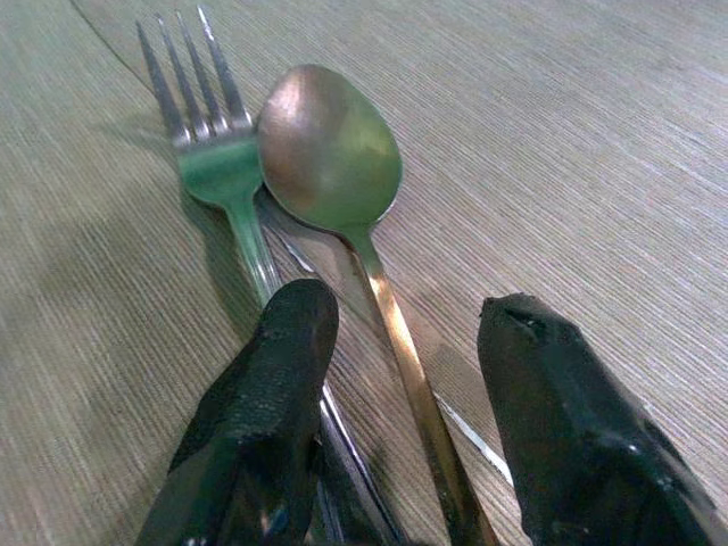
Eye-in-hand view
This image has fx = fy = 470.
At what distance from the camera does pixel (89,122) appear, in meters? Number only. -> 0.160
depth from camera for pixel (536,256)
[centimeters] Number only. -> 13.7
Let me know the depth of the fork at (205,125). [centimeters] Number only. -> 14.7
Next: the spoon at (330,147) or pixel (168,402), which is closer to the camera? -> pixel (168,402)
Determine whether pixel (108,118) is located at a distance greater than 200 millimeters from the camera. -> no
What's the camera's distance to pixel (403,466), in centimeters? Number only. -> 10.6
